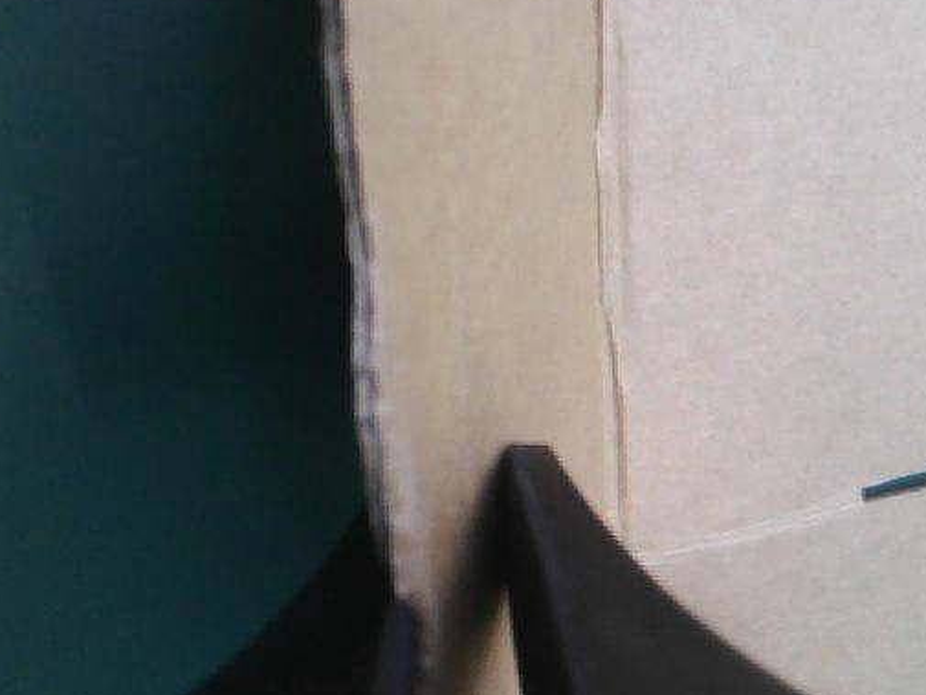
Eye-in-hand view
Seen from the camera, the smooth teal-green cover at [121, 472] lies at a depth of 16.0 centimeters.
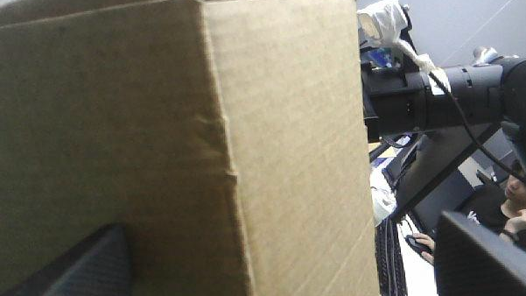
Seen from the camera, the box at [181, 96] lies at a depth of 10.3 centimeters.
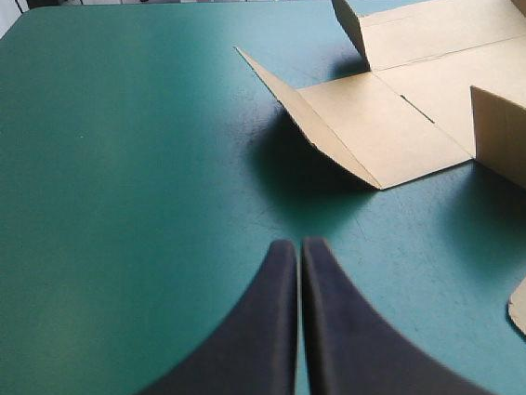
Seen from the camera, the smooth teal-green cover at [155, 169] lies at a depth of 42.1 centimeters.
